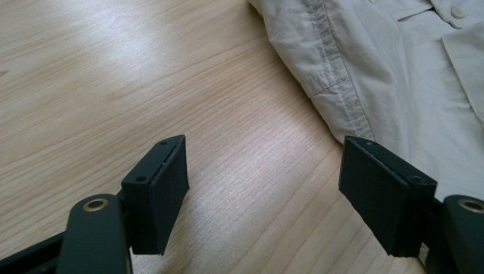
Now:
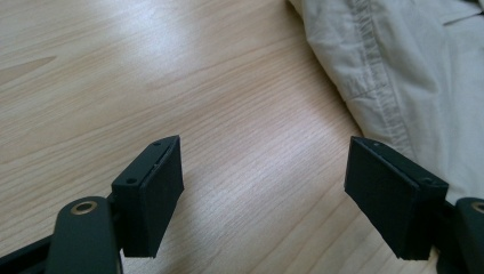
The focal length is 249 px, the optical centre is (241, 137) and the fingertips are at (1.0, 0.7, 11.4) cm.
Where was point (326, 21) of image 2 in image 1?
[286, 21]
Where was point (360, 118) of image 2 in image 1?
[324, 113]
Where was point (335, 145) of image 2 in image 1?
[303, 142]
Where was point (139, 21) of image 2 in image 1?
[99, 30]
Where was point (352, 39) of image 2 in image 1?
[310, 37]
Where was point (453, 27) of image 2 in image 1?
[407, 23]
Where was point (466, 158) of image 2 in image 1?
[426, 144]
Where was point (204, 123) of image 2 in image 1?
[170, 130]
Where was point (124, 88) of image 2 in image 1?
[86, 99]
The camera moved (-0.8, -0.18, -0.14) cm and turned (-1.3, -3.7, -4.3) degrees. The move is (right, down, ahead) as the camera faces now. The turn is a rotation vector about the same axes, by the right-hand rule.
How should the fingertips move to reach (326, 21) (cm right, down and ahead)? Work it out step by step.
In image 1: (286, 21)
Lens distortion: small
With the camera's turn undone = (286, 21) rotated by (1.3, 3.7, 4.3) degrees = (312, 17)
Shift in x = 312 - 326 = -14 px
Pixels from centre = 312 - 241 = 71 px
Depth = (focal length × move right - pixels from centre × move ahead) / shift = (249 × (-0.8) - 71 × (-0.14)) / (-14) = (-199.2 - (-9.94)) / (-14) = -189.26 / (-14) = 13.5 cm
Right of the camera = (x - centre x) × depth / focal length = (326 - 241) × 13.5 / 249 = 4.6 cm
Down from the camera = (y - centre y) × depth / focal length = (21 - 137) × 13.5 / 249 = -6.3 cm
From the fingertips = (right, down, depth) - fingertips = (4.6, -6.3, 13.5) - (1.0, 0.7, 11.4) = (3.6, -7.0, 2.1) cm
Is that point where the fingertips would close? no
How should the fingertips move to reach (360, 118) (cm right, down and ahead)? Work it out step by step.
In image 1: (324, 113)
Lens distortion: small
With the camera's turn undone = (324, 113) rotated by (1.3, 3.7, 4.3) degrees = (344, 114)
Shift in x = 344 - 360 = -16 px
Pixels from centre = 344 - 241 = 103 px
Depth = (focal length × move right - pixels from centre × move ahead) / shift = (249 × (-0.8) - 103 × (-0.14)) / (-16) = (-199.2 - (-14.42)) / (-16) = -184.78 / (-16) = 11.5 cm
Right of the camera = (x - centre x) × depth / focal length = (360 - 241) × 11.5 / 249 = 5.5 cm
Down from the camera = (y - centre y) × depth / focal length = (118 - 137) × 11.5 / 249 = -0.9 cm
From the fingertips = (right, down, depth) - fingertips = (5.5, -0.9, 11.5) - (1.0, 0.7, 11.4) = (4.5, -1.6, 0.1) cm
Is that point where the fingertips would close? maybe
